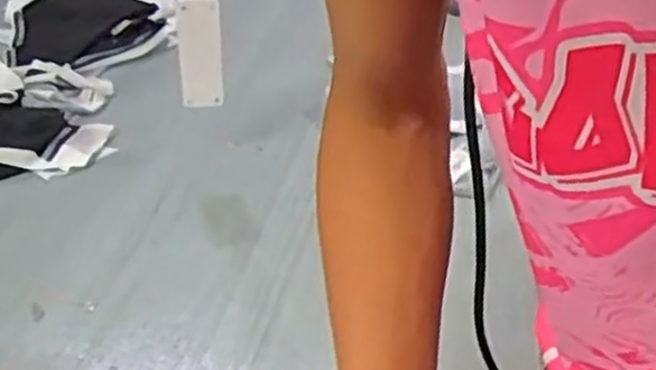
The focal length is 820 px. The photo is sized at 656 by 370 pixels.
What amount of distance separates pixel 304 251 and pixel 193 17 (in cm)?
26.0

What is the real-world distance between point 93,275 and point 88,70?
1.521ft

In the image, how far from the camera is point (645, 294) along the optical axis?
0.285 m

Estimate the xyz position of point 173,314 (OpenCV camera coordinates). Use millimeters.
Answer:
(-135, 113, 709)

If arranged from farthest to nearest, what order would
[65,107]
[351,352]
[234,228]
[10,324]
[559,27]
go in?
1. [65,107]
2. [234,228]
3. [10,324]
4. [351,352]
5. [559,27]

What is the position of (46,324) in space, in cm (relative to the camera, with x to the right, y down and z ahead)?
(-24.3, 12.1, 69.7)

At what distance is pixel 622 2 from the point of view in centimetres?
22.5

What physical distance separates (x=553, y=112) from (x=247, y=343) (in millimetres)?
471

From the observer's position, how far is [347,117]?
1.379ft

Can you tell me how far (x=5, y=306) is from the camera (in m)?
0.712

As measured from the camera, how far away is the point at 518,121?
266mm

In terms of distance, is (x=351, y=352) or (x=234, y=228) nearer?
(x=351, y=352)

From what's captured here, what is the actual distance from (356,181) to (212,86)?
18.19 inches

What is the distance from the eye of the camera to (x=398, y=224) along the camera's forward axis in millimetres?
410

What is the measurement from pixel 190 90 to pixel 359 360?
499 mm

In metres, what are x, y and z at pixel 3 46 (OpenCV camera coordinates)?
(-0.497, -0.213, 1.241)

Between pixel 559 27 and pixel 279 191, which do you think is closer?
pixel 559 27

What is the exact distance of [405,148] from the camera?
0.418 metres

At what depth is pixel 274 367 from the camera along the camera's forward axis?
2.151 feet

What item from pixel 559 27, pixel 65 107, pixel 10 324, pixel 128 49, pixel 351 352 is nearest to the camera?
pixel 559 27

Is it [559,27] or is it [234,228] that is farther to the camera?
[234,228]

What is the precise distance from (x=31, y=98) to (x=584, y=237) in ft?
2.904

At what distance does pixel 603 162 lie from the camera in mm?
254
